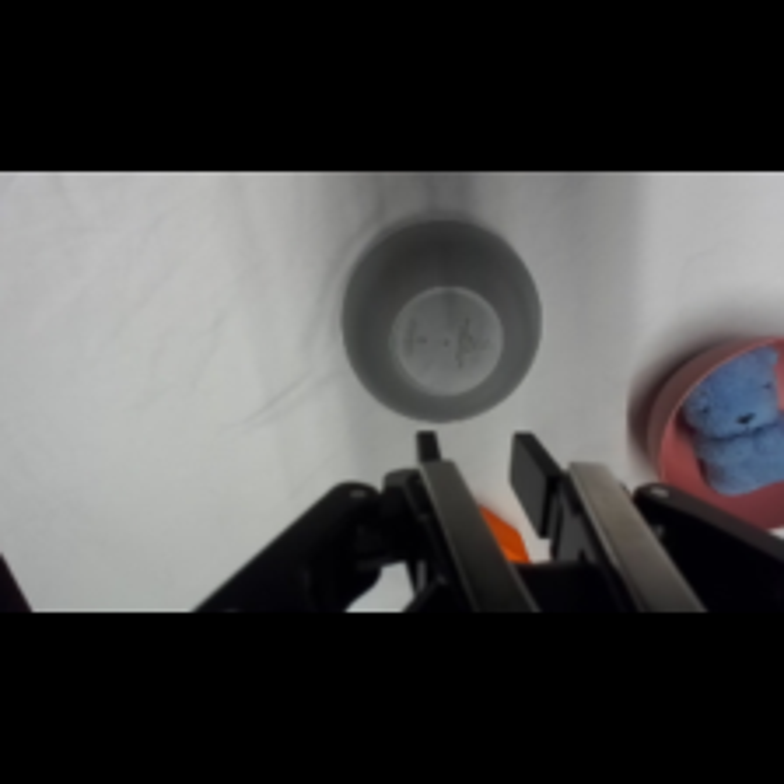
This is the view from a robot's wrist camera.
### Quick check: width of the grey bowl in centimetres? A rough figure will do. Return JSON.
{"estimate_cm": 16}

